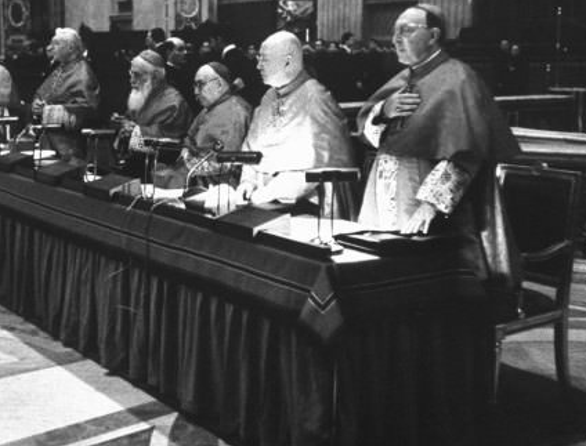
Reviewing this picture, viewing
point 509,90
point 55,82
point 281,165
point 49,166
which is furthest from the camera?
point 509,90

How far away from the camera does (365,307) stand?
3.83 meters

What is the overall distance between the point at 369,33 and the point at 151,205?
10.3m

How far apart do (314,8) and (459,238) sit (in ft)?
44.5

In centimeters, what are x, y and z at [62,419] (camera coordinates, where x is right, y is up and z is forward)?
(-99, -84, 461)

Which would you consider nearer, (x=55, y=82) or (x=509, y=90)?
(x=55, y=82)

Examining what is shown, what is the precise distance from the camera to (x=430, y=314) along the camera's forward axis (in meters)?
4.04

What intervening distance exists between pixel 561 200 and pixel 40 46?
12423 mm

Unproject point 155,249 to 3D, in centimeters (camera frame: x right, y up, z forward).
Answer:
(-61, -12, 478)

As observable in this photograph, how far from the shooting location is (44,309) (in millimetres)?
5955

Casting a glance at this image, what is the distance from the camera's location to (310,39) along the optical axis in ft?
55.0

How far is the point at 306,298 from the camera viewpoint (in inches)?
151

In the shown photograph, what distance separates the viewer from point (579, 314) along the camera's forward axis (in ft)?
20.7

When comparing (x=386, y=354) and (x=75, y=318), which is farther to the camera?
(x=75, y=318)

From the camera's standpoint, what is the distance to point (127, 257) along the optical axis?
503 centimetres

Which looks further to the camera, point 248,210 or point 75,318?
point 75,318

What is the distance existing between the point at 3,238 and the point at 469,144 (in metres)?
3.49

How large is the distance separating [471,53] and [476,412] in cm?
755

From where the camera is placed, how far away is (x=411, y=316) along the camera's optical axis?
399 cm

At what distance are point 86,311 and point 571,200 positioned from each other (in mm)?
2444

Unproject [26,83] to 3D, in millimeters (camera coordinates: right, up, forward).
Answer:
(-3566, 1870, 14260)

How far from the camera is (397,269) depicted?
3941mm

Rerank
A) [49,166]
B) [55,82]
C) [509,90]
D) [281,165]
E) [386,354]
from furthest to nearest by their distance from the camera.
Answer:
[509,90] → [55,82] → [49,166] → [281,165] → [386,354]
